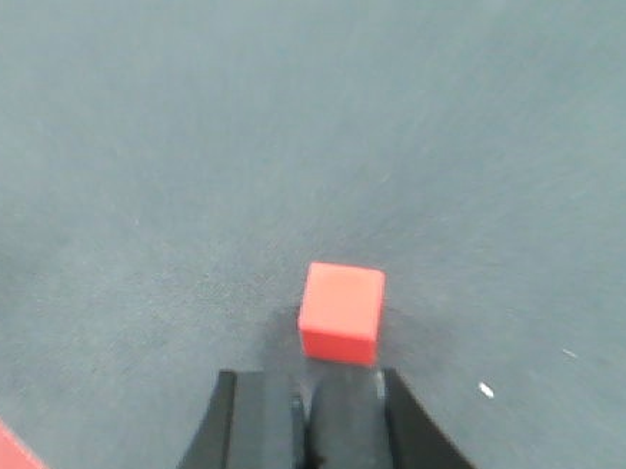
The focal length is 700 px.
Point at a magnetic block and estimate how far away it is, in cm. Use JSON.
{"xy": [343, 296], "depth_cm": 32.5}
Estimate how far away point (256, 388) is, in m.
0.109
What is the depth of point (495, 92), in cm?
43.4
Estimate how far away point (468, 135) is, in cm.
41.6
